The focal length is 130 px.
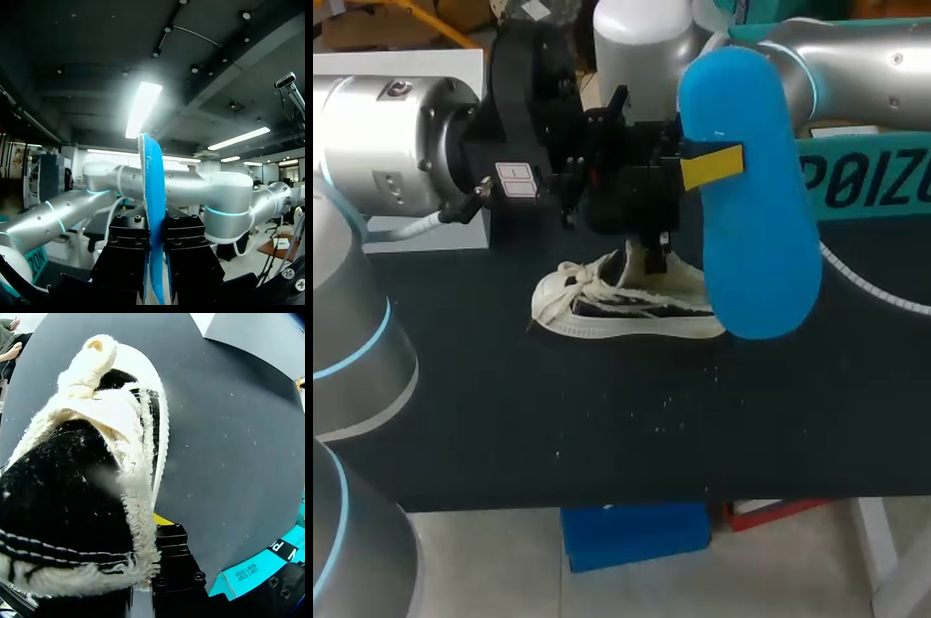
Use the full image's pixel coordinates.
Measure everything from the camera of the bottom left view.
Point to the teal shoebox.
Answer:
[257,570]

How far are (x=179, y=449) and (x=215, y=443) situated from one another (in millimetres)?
45

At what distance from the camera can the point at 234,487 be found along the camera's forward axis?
0.14 m

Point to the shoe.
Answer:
(66, 490)

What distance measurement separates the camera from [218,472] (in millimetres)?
142

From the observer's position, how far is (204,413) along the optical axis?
5.29 inches

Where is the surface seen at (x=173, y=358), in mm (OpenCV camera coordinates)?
(29, -130, 126)

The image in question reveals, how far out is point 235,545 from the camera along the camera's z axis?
15.6 centimetres

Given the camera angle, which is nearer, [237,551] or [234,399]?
[234,399]

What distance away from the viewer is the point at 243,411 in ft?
0.45

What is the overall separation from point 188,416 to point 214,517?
0.12m

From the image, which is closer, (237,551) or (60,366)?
(60,366)

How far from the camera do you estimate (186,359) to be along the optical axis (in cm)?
12.6

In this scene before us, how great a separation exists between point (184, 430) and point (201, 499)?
0.263ft

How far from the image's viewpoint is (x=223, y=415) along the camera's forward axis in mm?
136

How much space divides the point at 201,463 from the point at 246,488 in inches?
3.12

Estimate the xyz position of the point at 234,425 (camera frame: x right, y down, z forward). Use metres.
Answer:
(0.102, -0.048, 0.137)

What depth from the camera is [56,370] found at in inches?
4.63
